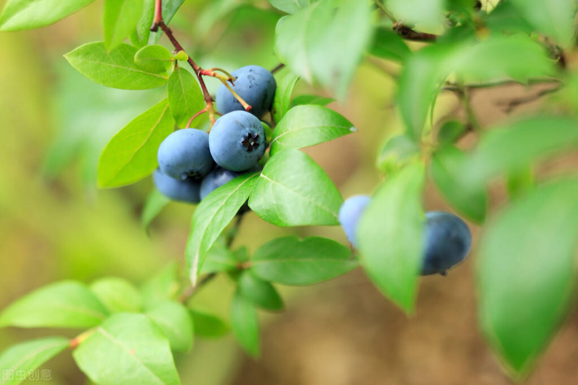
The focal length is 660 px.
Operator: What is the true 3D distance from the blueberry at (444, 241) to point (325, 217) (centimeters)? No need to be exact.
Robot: It's about 4 centimeters.
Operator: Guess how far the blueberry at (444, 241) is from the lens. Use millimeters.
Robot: Close to 168 millimeters.
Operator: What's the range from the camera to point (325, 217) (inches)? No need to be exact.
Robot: It's about 6 inches away.
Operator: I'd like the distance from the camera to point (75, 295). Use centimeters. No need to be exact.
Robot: The camera is 23 centimeters from point (75, 295).
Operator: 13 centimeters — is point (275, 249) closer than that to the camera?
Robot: no
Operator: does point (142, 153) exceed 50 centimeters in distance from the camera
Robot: no
